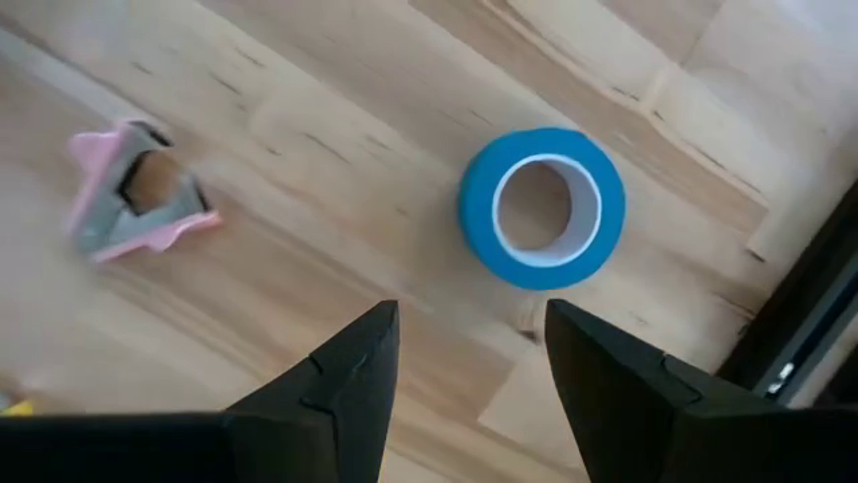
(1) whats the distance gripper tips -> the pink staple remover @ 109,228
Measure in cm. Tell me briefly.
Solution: Distance from the claw tips to the pink staple remover @ 109,228 is estimated at 15.5 cm.
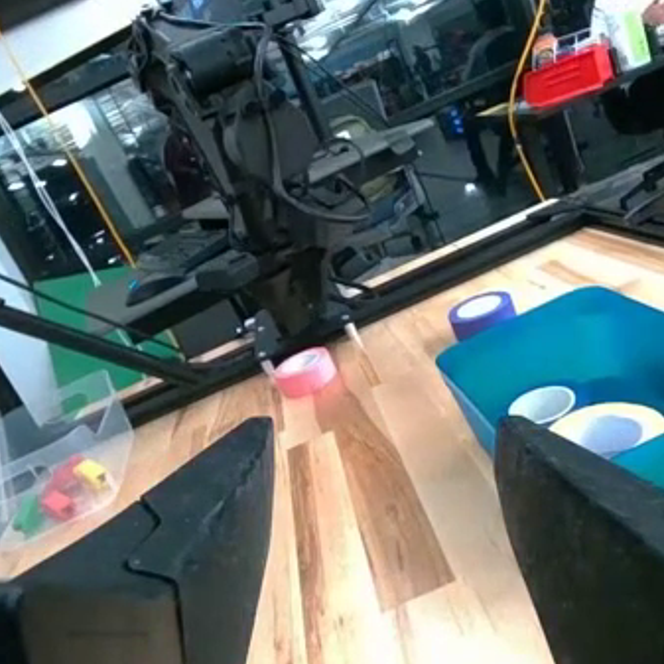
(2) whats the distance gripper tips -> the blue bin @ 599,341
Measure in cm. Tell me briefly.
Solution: Distance from the claw tips to the blue bin @ 599,341 is estimated at 38.4 cm.
